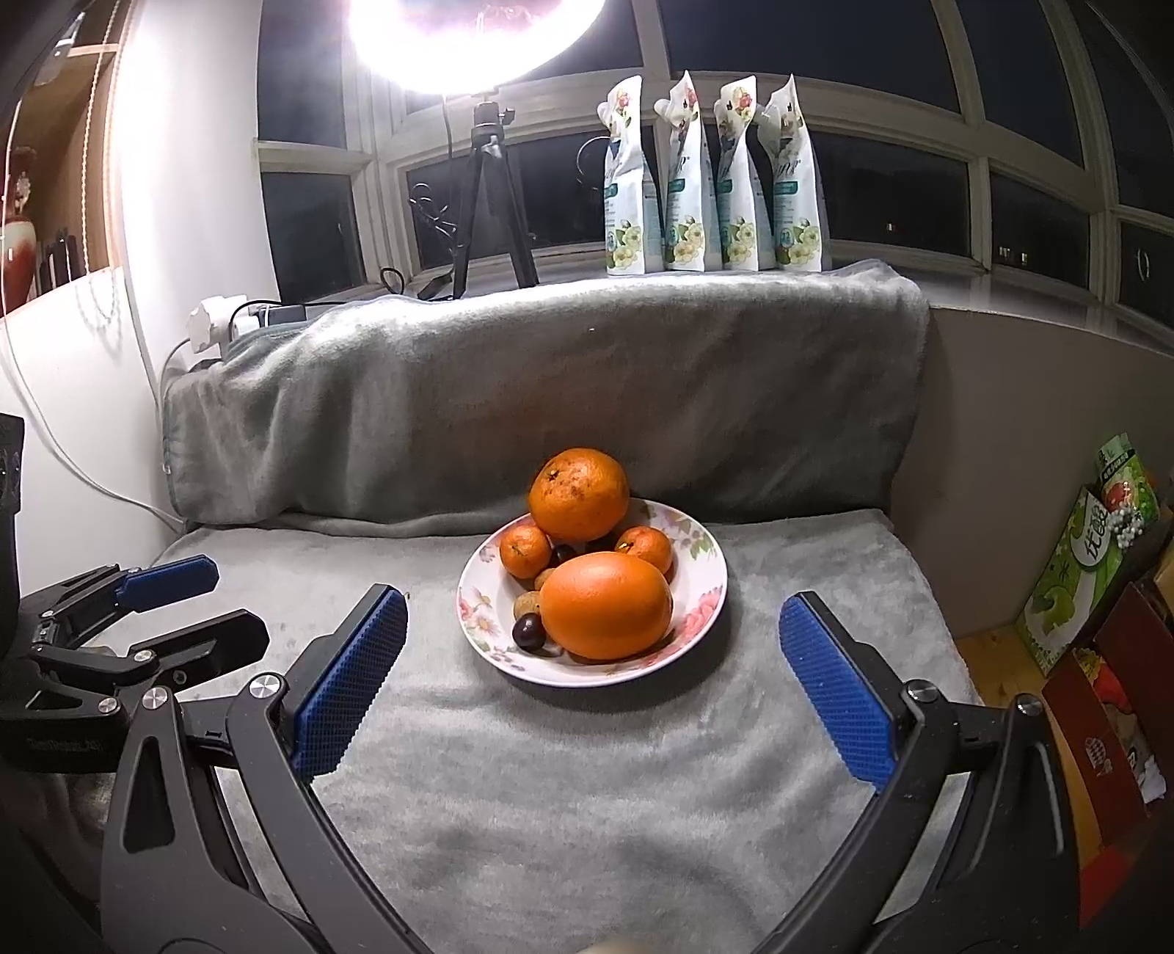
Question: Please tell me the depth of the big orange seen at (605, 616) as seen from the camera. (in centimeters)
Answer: about 22.7 cm

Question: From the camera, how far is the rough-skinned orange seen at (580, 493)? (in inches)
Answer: about 11.9 in

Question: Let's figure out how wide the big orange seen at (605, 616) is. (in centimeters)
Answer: about 7.3 cm

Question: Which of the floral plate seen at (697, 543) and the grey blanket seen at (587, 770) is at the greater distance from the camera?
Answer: the floral plate

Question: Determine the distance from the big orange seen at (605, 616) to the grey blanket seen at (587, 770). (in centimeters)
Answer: about 8.6 cm

